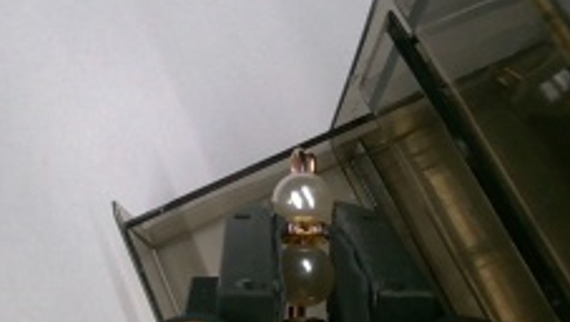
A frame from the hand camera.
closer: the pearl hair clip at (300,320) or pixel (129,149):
pearl hair clip at (300,320)
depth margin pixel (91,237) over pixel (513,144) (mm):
66
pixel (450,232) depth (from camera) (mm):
125
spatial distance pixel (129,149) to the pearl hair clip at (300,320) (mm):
100
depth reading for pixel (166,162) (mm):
168
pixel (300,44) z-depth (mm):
186
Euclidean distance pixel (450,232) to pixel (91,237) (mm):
101
